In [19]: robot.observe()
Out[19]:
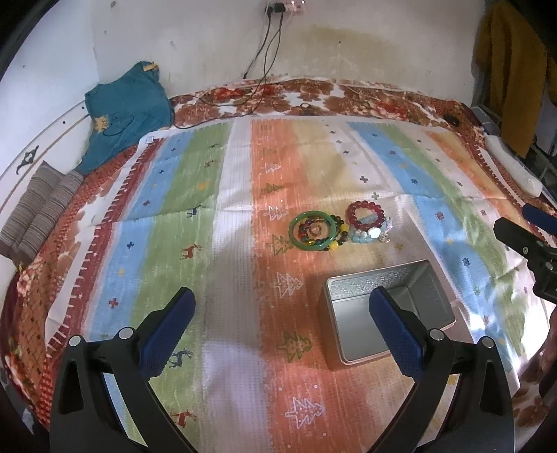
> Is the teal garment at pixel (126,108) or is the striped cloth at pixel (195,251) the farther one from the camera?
Of the teal garment at pixel (126,108) and the striped cloth at pixel (195,251), the more remote from the camera is the teal garment.
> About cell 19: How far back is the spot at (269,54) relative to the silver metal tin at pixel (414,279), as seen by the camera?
The offset in depth of the spot at (269,54) relative to the silver metal tin at pixel (414,279) is 46.2 cm.
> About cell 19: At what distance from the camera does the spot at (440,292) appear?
The camera sees the spot at (440,292) at a depth of 19.0 cm.
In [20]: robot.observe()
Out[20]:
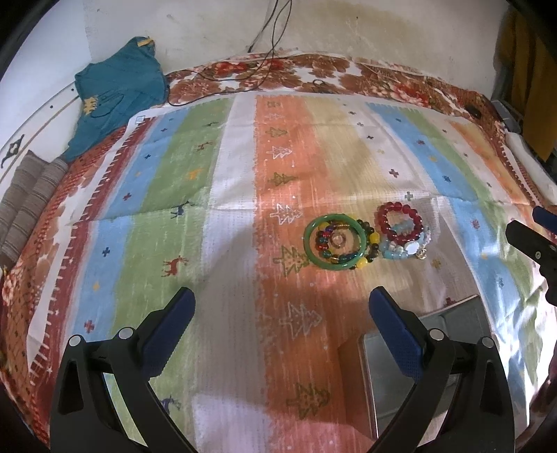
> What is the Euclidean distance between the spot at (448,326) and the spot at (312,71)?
A string stretched from the spot at (448,326) to the spot at (312,71) would measure 80.0 cm.
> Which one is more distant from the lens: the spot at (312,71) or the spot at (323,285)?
Out of the spot at (312,71) and the spot at (323,285), the one further from the camera is the spot at (312,71).
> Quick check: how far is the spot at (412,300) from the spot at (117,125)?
A straight line from the spot at (412,300) to the spot at (117,125) would be 82.2 cm long.
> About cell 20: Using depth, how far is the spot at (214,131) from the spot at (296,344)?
The straight-line distance between the spot at (214,131) and the spot at (296,344) is 40.2 cm.
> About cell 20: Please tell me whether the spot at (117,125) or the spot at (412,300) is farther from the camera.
Comparing the spot at (117,125) with the spot at (412,300), the object at greater depth is the spot at (117,125).
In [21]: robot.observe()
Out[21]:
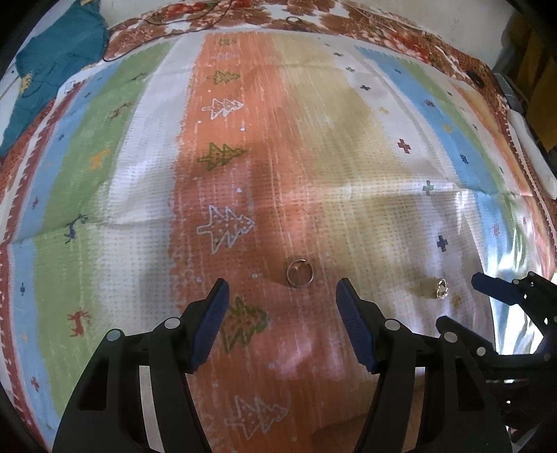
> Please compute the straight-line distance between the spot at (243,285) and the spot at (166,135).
A string stretched from the spot at (243,285) to the spot at (166,135) would measure 15.5 cm.
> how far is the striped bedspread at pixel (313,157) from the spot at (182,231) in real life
The real-world distance between the spot at (182,231) and the striped bedspread at pixel (313,157) is approximately 12.1 cm.
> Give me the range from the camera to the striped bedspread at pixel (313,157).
As far as I can tell, the striped bedspread at pixel (313,157) is 17.5 cm from the camera.
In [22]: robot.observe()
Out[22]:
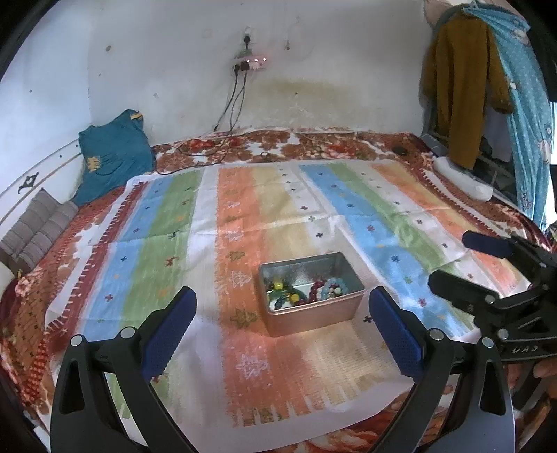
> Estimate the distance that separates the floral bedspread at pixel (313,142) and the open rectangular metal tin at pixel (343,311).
The open rectangular metal tin at pixel (343,311) lies at a distance from the floral bedspread at pixel (313,142) of about 88.9 cm.
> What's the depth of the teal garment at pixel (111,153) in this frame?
Relative to the camera, the teal garment at pixel (111,153) sits at a depth of 71.1 cm.
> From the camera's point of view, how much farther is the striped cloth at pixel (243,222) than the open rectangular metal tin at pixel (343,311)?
The offset in depth of the striped cloth at pixel (243,222) relative to the open rectangular metal tin at pixel (343,311) is 22.3 cm.
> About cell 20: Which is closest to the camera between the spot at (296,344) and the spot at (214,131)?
Comparing the spot at (296,344) and the spot at (214,131), the smaller distance from the camera belongs to the spot at (296,344).
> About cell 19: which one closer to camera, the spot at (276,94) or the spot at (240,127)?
In the comparison between the spot at (276,94) and the spot at (240,127), the closer to the camera is the spot at (240,127).
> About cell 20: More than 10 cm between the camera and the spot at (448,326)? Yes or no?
Yes.
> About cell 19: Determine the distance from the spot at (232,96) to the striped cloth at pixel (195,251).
Taking depth into account, the spot at (232,96) and the striped cloth at pixel (195,251) are 74.2 cm apart.
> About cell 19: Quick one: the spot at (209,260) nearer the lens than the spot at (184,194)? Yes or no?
Yes.
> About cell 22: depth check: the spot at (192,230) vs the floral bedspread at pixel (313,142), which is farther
Between the spot at (192,230) and the floral bedspread at pixel (313,142), the object deeper in the scene is the floral bedspread at pixel (313,142).
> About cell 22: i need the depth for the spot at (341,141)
The camera sees the spot at (341,141) at a depth of 100.8 cm.
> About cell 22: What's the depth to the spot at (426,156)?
From where the picture was taken, the spot at (426,156) is about 97.0 cm away.
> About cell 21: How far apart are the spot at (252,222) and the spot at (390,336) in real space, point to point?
The straight-line distance between the spot at (252,222) and the spot at (390,336) is 11.4 cm.
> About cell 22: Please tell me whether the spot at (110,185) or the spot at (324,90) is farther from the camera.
Out of the spot at (110,185) and the spot at (324,90), the one further from the camera is the spot at (324,90).
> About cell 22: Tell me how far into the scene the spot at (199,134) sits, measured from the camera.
The spot at (199,134) has a depth from the camera of 100.3 cm.
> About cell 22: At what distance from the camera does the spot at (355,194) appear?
Relative to the camera, the spot at (355,194) sits at a depth of 64.7 cm.
